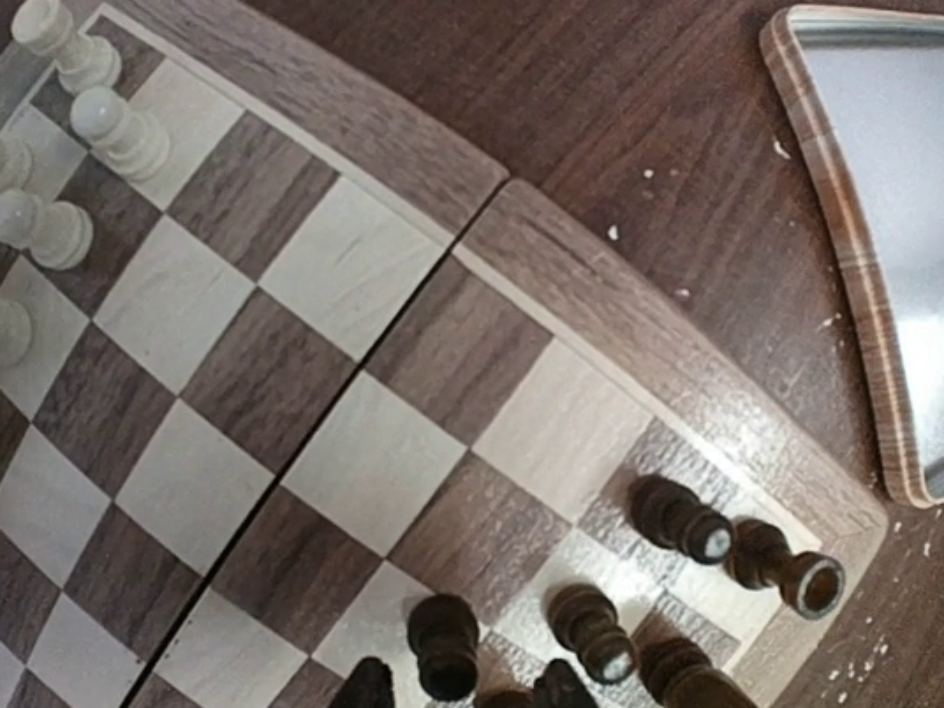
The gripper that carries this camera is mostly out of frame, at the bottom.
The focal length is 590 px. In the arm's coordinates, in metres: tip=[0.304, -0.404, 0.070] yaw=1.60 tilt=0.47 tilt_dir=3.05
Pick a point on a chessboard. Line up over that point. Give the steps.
Chessboard: at (339, 379)
Going straight down, the gripper lands at: (462, 665)
Gap right in the picture ≈ -0.025 m
Gap up in the picture ≈ 0.054 m
Picture right, in the arm's axes = (cos(yaw), sin(yaw)) = (cos(1.60), sin(1.60)) = (-0.029, 1.000)
Picture up, in the arm's axes = (-sin(yaw), cos(yaw)) = (-1.000, -0.029)
Move = gap right * picture right + gap up * picture up = -0.025 * (-0.029, 1.000) + 0.054 * (-1.000, -0.029) = (-0.053, -0.027) m
New position = tip + move = (0.304, -0.404) + (-0.053, -0.027) = (0.251, -0.431) m
Length of the move = sqrt((-0.053)^2 + (-0.027)^2) = 0.059 m
Lined up already (within 0.02 m)? 0.059 >= 0.02, so no
